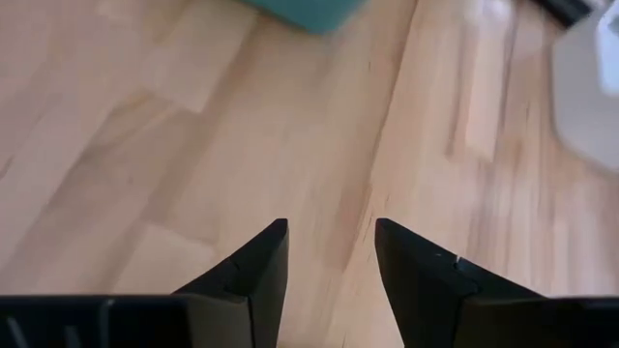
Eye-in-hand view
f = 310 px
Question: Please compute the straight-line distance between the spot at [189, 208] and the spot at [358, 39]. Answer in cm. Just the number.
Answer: 21.9

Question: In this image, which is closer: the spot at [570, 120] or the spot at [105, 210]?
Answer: spot at [105, 210]

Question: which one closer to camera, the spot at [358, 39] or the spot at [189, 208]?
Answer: spot at [189, 208]

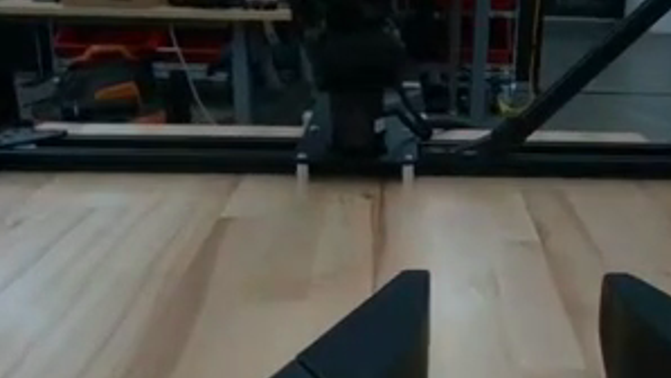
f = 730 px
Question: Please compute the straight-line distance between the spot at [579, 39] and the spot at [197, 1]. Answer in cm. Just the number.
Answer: 287.5

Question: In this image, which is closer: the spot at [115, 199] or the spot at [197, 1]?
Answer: spot at [115, 199]

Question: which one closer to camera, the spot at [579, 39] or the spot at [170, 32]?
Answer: spot at [170, 32]

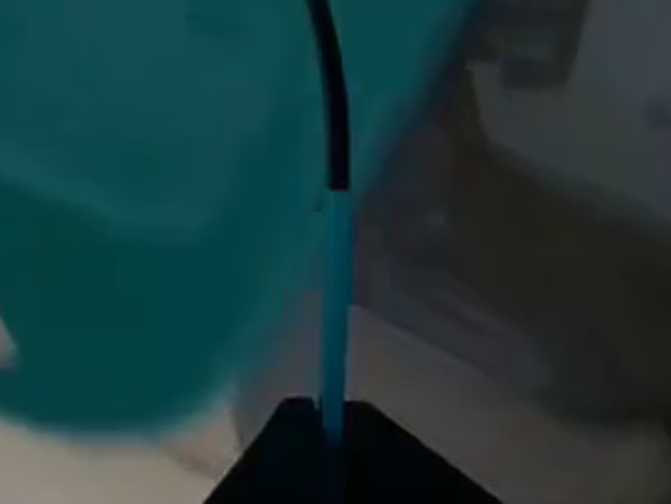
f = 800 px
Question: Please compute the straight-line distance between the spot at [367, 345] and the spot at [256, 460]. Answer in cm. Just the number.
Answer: 16.3

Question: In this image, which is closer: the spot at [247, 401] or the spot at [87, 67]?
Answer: spot at [87, 67]

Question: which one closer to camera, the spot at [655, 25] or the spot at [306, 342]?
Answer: spot at [655, 25]

